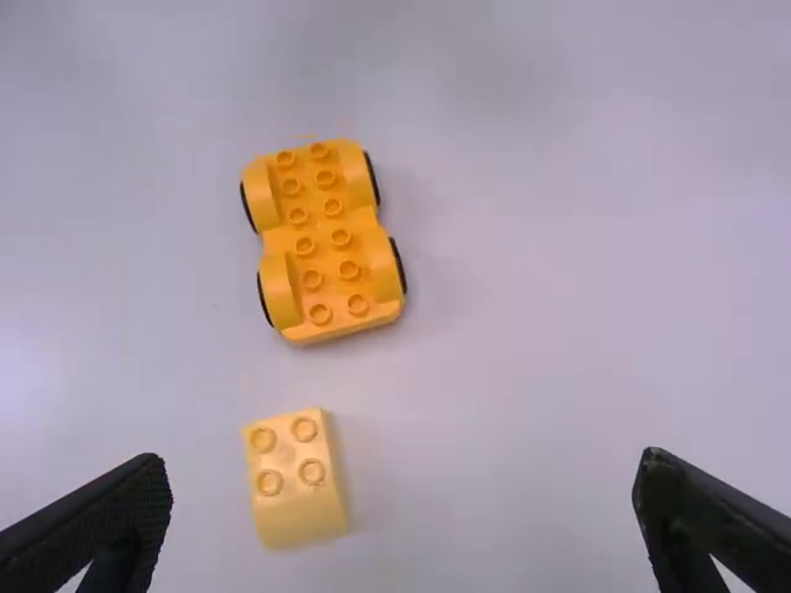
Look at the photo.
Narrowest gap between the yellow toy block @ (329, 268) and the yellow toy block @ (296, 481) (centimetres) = 3 centimeters
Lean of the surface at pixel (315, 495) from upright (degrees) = 79 deg
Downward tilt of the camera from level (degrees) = 68 deg
